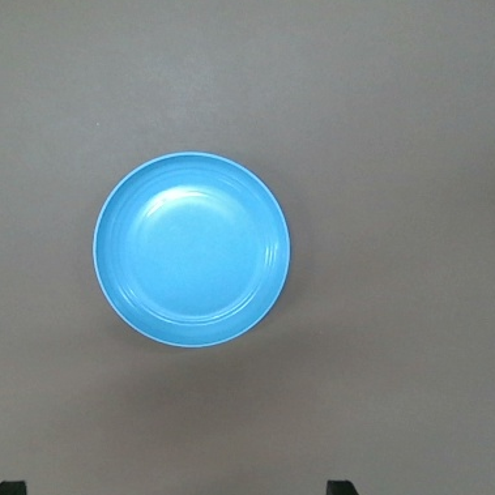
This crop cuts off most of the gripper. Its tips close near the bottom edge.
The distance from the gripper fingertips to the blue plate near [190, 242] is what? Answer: 37.9 cm
